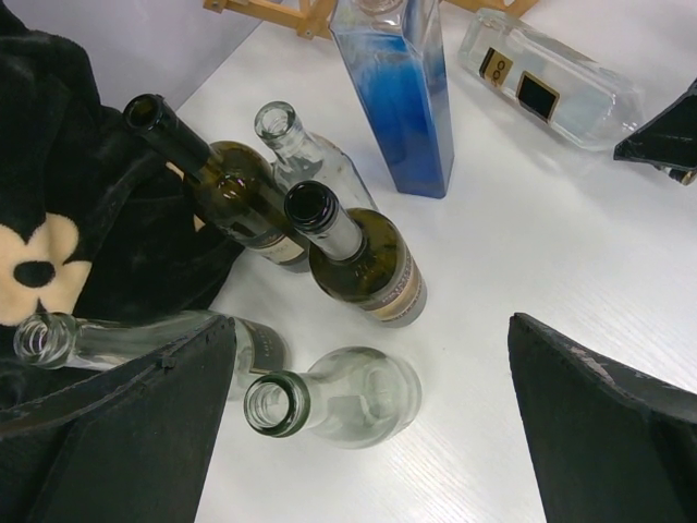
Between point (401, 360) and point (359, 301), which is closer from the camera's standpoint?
point (359, 301)

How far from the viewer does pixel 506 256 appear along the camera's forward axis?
0.50 meters

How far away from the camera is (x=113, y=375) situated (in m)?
0.10

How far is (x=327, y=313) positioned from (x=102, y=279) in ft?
0.75

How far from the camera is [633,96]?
1.518ft

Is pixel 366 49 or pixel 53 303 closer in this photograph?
pixel 366 49

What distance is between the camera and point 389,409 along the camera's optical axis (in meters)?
0.36

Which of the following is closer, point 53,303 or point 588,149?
point 53,303

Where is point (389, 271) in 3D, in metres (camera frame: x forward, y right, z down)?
(0.347, 0.031, 0.008)

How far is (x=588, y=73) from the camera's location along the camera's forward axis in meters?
0.46

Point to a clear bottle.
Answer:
[342,398]

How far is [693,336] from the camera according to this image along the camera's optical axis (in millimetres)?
438

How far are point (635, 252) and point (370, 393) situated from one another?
32.8 centimetres

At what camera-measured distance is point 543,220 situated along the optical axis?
1.647 feet

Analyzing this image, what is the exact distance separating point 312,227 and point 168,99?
0.51m

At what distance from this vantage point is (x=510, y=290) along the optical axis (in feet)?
1.62

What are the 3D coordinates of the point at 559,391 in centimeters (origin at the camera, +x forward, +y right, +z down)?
(10.4, 4.8, 3.0)
